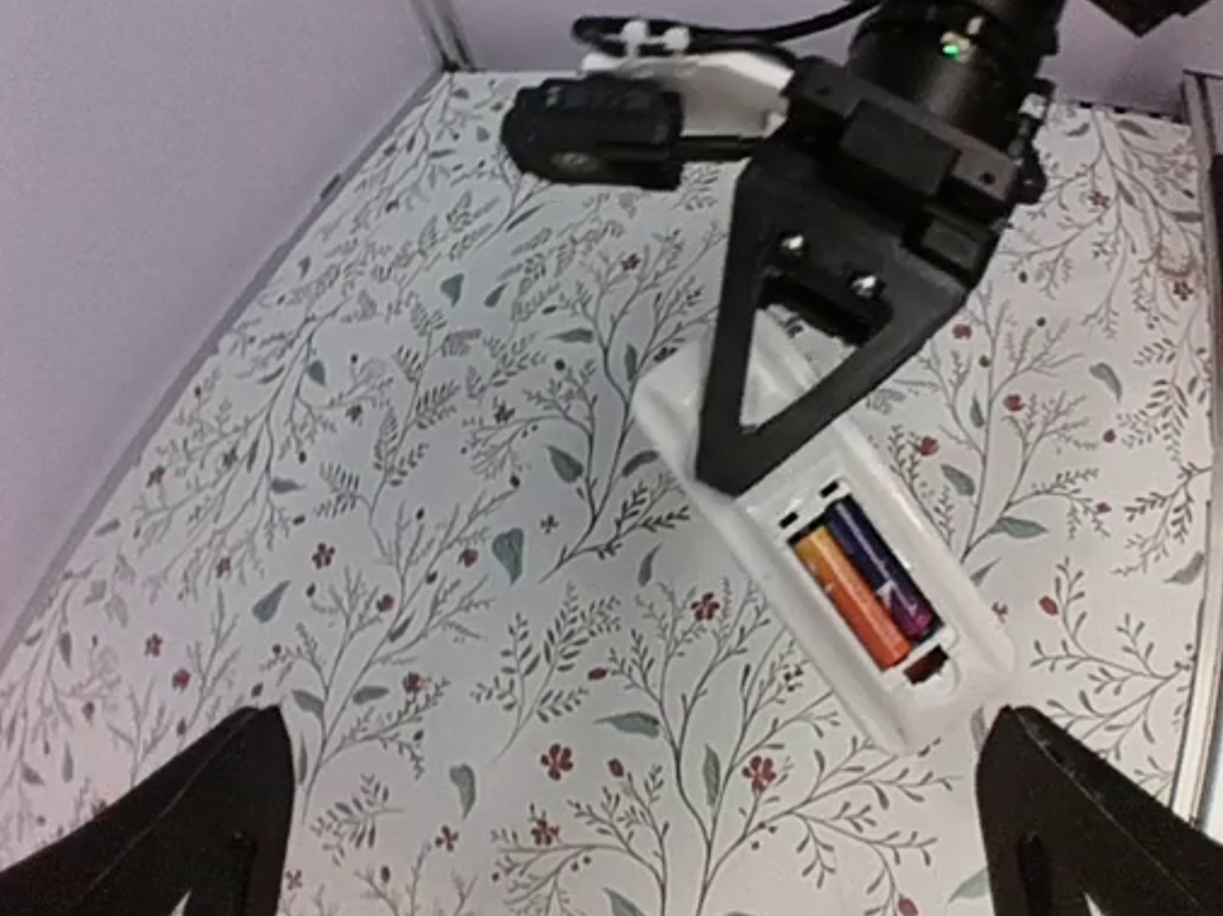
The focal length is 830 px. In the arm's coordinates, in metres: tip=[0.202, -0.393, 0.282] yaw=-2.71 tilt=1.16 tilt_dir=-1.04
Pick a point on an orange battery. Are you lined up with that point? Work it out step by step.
Orange battery: pixel (820, 552)
Going straight down, the gripper lands at: (791, 886)
Offset right in the picture ~ 0.026 m
Offset up in the picture ~ 0.075 m
Picture right, in the arm's axes = (cos(yaw), sin(yaw)) = (cos(-2.71), sin(-2.71)) = (-0.908, -0.418)
Picture up, in the arm's axes = (-sin(yaw), cos(yaw)) = (0.418, -0.908)
Move = offset right * picture right + offset up * picture up = 0.026 * (-0.908, -0.418) + 0.075 * (0.418, -0.908) = (0.008, -0.079) m
Target = tip + move = (0.202, -0.393) + (0.008, -0.079) = (0.210, -0.472) m
Length of the move = sqrt(0.008**2 + (-0.079)**2) = 0.079 m
Lined up (within 0.02 m)? 0.079 >= 0.02, so no
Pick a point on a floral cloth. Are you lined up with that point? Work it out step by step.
Floral cloth: pixel (402, 525)
Going straight down, the gripper lands at: (791, 886)
Offset right in the picture ~ -0.210 m
Offset up in the picture ~ 0.207 m
Picture right, in the arm's axes = (cos(yaw), sin(yaw)) = (cos(-2.71), sin(-2.71)) = (-0.908, -0.418)
Picture up, in the arm's axes = (-sin(yaw), cos(yaw)) = (0.418, -0.908)
Move = offset right * picture right + offset up * picture up = -0.210 * (-0.908, -0.418) + 0.207 * (0.418, -0.908) = (0.277, -0.100) m
Target = tip + move = (0.202, -0.393) + (0.277, -0.100) = (0.479, -0.493) m
Length of the move = sqrt(0.277**2 + (-0.100)**2) = 0.294 m
Lined up (within 0.02 m)? 0.294 >= 0.02, so no
